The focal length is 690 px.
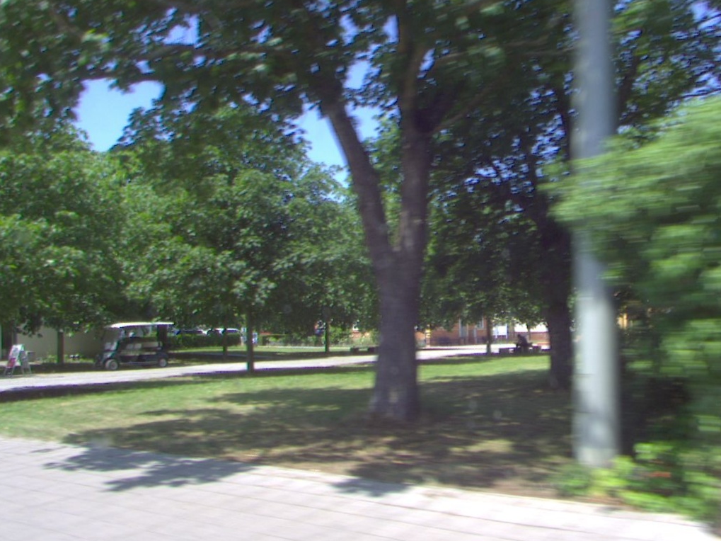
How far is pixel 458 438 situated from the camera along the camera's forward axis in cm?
814

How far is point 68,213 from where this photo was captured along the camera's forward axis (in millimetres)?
17126

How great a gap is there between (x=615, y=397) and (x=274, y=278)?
18.0 m

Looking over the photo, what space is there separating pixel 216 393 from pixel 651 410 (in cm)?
1088

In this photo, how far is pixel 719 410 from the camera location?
12.3 ft

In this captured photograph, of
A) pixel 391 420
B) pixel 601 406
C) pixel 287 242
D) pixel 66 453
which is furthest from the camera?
pixel 287 242

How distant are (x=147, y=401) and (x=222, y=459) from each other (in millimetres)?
7550

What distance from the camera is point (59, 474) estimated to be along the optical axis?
7.16 m

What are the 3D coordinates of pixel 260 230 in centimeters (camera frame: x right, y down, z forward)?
(-321, -123, 2379)

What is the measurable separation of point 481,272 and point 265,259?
44.2 feet

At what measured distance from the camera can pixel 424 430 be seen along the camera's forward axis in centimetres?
861

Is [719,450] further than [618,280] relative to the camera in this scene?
No

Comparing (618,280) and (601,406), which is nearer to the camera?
(618,280)

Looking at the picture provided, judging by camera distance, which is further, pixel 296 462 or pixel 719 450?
pixel 296 462

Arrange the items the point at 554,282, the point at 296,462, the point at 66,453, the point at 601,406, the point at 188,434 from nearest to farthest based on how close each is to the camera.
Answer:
1. the point at 601,406
2. the point at 296,462
3. the point at 66,453
4. the point at 188,434
5. the point at 554,282

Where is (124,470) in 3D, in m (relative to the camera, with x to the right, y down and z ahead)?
(-2.31, 1.91, 7.08)

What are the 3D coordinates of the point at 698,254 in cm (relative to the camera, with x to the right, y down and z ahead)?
(191, -9, 373)

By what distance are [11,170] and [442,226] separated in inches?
391

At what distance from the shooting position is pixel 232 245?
24061 mm

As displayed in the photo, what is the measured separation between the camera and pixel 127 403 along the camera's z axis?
13.9 metres

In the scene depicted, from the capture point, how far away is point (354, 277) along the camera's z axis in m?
28.9

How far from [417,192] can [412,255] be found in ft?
2.67

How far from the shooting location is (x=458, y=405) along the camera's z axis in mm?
11912
